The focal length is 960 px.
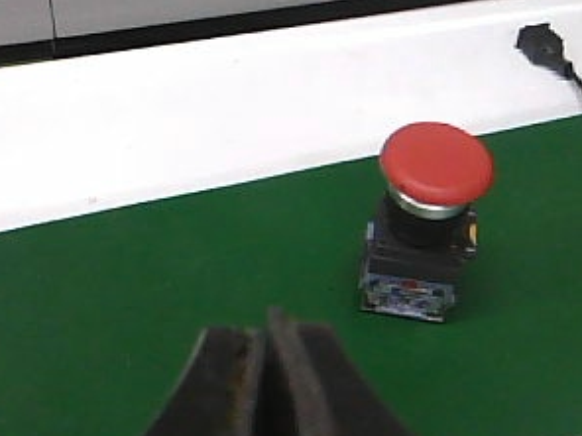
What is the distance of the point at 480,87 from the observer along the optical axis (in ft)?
1.875

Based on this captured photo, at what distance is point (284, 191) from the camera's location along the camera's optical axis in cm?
41.1

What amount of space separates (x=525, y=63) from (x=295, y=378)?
0.519m

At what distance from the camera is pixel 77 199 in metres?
0.490

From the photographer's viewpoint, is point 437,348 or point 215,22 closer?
point 437,348

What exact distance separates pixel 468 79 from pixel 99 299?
0.296 m

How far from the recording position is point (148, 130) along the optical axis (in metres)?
0.527

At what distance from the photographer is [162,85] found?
21.75 inches

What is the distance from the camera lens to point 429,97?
0.563 m

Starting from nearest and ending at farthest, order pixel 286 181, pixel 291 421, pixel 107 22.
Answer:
pixel 291 421
pixel 286 181
pixel 107 22

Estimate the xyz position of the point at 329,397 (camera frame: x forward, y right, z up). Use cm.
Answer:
(9.6, 0.4, -1.8)

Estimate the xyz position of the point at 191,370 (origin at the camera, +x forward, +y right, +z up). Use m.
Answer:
(0.105, -0.011, -0.016)

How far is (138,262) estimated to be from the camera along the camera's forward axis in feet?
1.250

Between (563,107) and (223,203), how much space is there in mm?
253

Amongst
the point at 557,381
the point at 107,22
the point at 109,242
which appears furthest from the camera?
the point at 107,22

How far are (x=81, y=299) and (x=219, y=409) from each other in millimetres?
284

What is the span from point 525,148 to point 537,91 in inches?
5.74

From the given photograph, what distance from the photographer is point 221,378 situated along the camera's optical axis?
101 mm

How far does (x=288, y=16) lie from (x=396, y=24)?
0.069 meters

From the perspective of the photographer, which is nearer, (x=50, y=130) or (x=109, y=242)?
(x=109, y=242)

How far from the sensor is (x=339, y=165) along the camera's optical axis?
42.2 centimetres

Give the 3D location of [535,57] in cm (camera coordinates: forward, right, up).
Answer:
(58.7, 14.8, 9.7)

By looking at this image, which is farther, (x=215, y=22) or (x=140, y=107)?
(x=215, y=22)
